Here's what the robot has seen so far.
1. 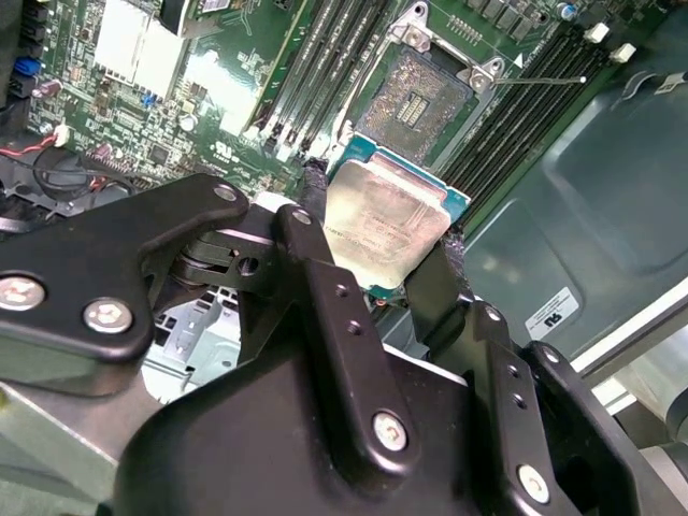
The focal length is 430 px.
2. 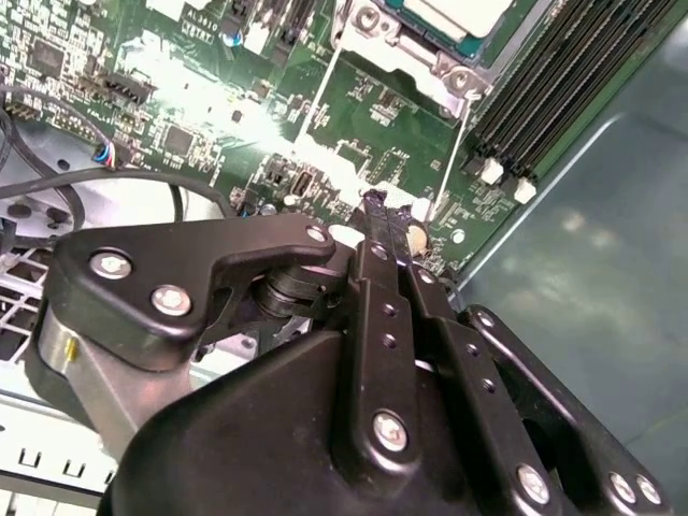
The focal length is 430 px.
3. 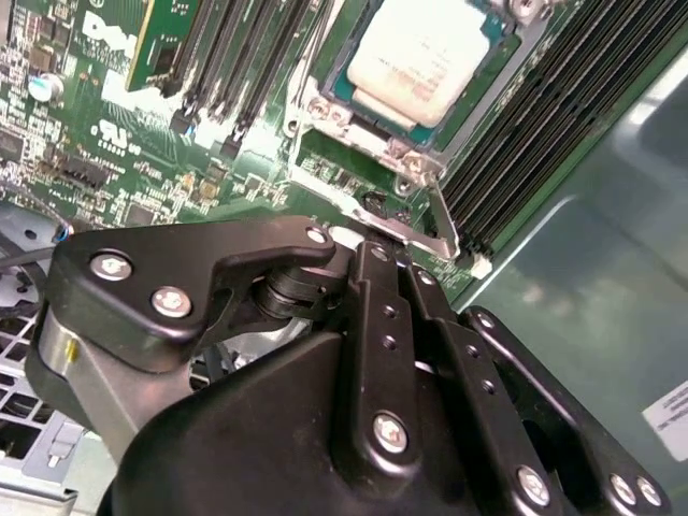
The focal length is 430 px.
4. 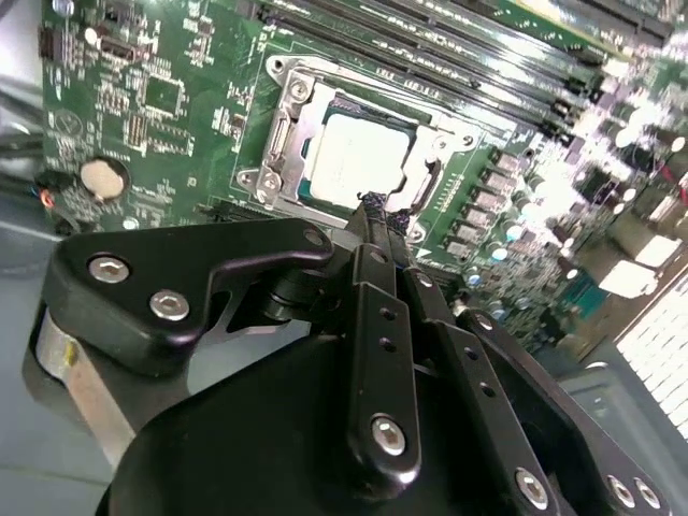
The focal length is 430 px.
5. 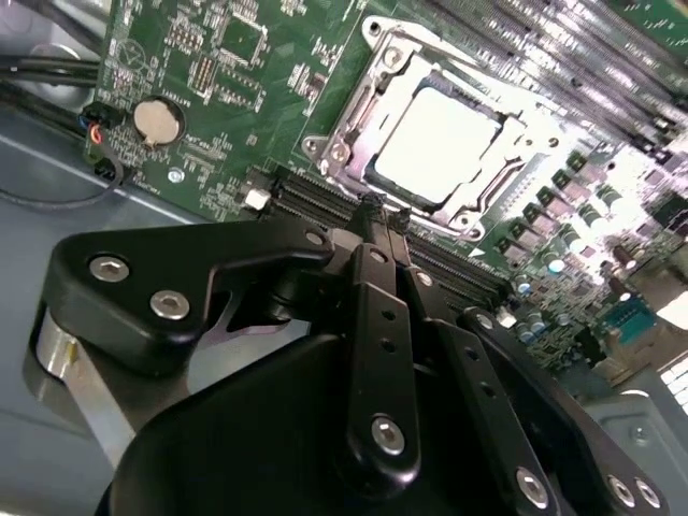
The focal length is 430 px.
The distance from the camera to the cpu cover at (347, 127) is 19 cm.
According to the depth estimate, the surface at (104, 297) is 7 cm from the camera.
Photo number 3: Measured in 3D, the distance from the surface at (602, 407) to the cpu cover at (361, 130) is 13 cm.
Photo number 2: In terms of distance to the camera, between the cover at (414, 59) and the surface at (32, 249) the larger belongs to the surface at (32, 249).
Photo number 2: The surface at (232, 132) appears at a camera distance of 19 cm.
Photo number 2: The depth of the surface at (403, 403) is 7 cm.
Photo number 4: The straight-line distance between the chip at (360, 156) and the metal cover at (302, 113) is 3 cm.
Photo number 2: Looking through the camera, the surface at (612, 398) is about 14 cm away.
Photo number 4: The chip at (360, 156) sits 20 cm from the camera.
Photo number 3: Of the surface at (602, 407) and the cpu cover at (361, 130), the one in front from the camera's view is the surface at (602, 407).
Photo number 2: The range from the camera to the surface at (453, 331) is 10 cm.
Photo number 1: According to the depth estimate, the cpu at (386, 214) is 14 cm from the camera.
